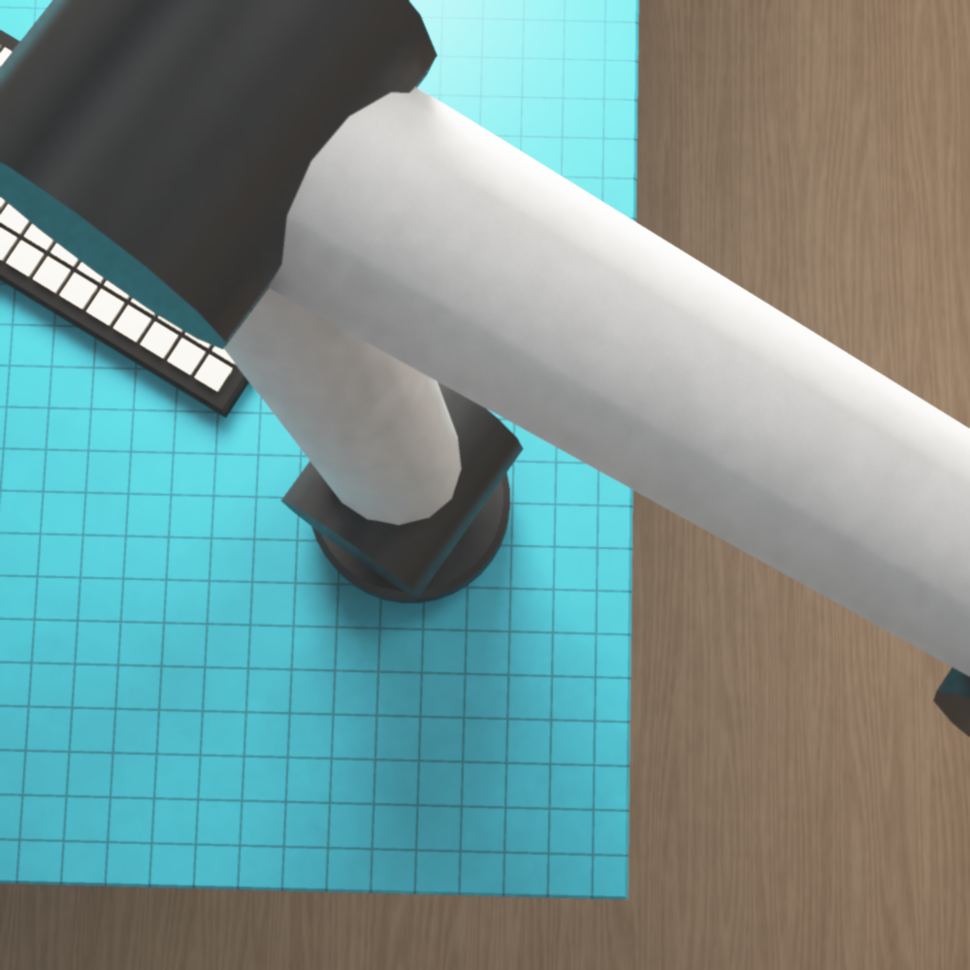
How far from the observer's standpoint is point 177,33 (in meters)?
0.410

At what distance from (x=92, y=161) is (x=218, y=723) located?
0.622 m

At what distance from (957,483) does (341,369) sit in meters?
0.213

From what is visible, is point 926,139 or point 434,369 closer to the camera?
point 434,369

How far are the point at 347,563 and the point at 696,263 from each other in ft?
1.666

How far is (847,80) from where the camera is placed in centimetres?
197.2

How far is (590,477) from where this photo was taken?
39.71 inches

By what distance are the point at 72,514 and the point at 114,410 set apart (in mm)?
66

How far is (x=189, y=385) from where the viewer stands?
1003 mm

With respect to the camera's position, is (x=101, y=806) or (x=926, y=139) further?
(x=926, y=139)

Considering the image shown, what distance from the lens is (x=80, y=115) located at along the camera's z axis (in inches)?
16.02

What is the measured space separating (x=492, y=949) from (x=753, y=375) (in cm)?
144.0

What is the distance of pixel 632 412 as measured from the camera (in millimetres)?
470

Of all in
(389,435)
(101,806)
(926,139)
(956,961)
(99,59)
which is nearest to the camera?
(99,59)

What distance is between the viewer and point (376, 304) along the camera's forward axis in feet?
1.481

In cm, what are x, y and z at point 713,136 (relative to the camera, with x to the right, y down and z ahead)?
(26.2, -40.0, 196.1)

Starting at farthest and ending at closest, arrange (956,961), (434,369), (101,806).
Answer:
(956,961) > (101,806) > (434,369)

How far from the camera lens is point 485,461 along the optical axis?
2.859 feet

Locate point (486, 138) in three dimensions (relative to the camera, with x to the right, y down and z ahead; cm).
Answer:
(0.0, -9.4, 46.2)

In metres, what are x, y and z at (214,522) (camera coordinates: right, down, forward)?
(-0.159, 0.022, 1.005)

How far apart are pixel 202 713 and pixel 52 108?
0.622m

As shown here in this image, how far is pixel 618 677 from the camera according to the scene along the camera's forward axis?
0.990 meters

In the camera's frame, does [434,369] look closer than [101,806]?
Yes
